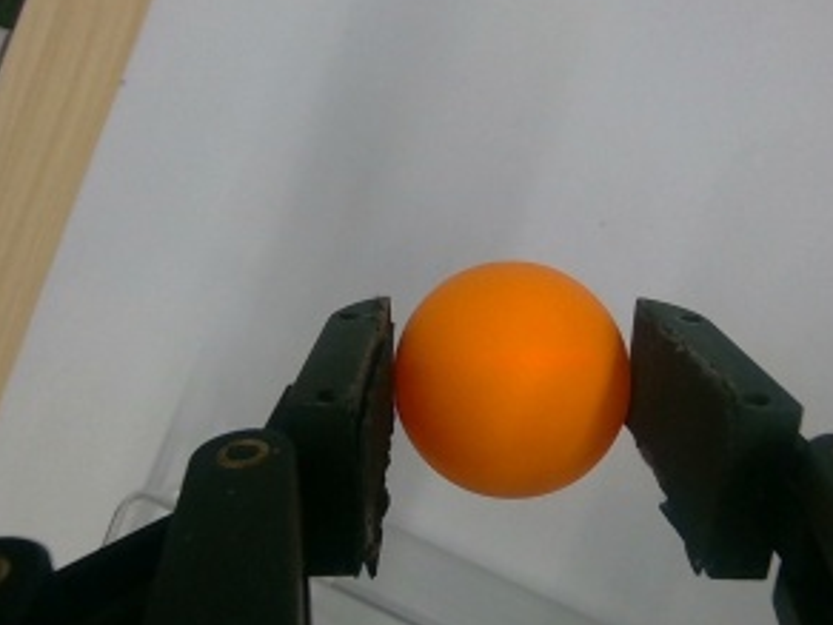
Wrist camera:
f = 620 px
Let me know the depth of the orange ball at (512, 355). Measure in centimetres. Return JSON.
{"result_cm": 8.0}
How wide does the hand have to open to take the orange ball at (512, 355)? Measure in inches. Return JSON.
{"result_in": 1.3}
